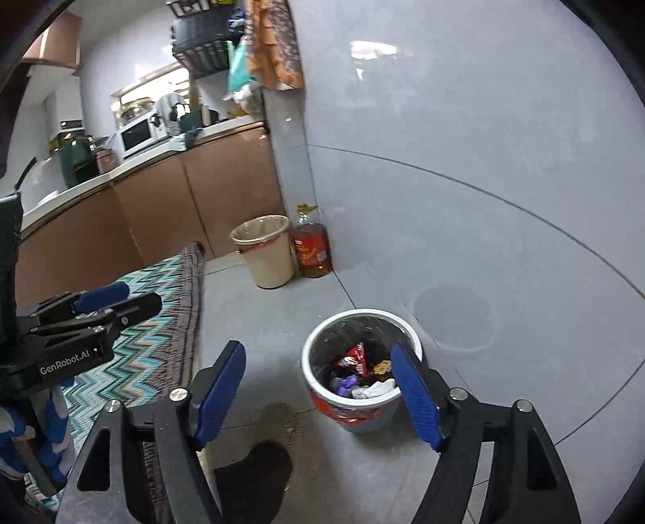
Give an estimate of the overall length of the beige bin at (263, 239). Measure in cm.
35.8

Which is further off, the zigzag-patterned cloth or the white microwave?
white microwave

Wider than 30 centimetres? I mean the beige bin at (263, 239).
No

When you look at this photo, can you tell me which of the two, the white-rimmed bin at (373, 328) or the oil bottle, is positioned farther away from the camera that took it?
oil bottle

